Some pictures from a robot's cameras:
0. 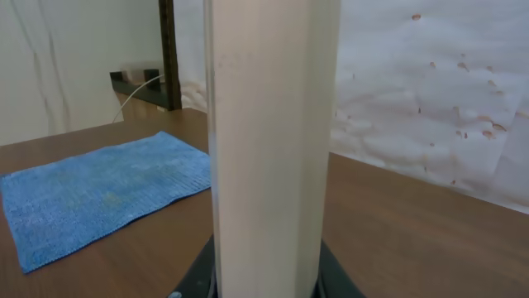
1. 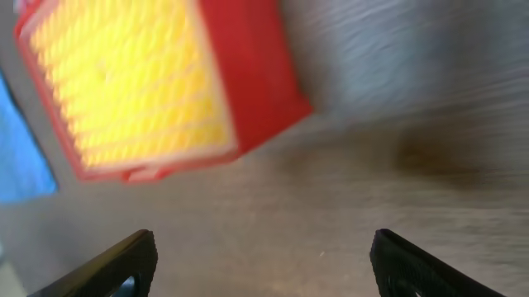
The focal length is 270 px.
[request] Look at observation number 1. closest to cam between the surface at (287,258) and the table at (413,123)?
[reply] The table at (413,123)
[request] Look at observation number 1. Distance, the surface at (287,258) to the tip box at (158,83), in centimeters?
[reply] 12.9 cm
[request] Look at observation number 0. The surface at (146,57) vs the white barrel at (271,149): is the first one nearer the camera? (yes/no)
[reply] No
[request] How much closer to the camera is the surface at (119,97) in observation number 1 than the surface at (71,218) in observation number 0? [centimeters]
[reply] 24.7 cm
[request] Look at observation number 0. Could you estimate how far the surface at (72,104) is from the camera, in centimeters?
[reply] 145.5 cm
